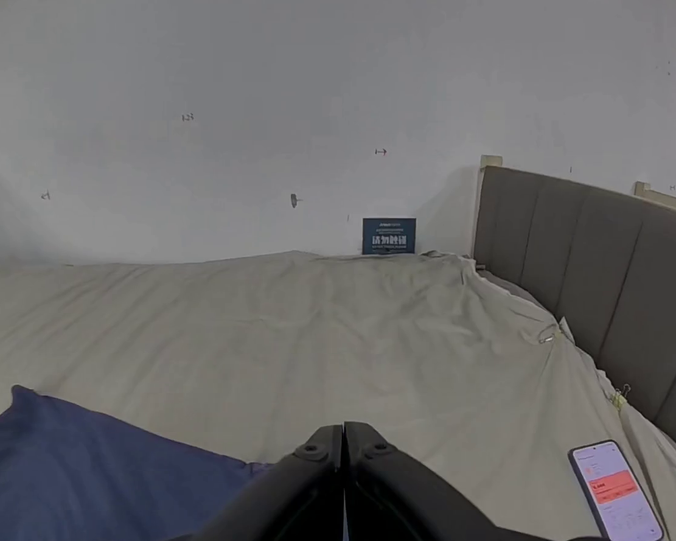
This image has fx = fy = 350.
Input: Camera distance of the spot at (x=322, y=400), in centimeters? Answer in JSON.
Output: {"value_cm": 47}
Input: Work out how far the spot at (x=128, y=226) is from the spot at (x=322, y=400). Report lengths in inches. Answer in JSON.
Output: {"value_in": 39}
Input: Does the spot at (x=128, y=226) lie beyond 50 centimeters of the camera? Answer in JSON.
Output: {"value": true}
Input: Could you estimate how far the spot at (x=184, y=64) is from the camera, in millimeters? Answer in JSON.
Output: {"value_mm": 898}
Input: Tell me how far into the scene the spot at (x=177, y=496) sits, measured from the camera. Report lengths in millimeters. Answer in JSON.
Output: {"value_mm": 303}
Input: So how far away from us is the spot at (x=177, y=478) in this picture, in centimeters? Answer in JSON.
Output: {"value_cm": 32}
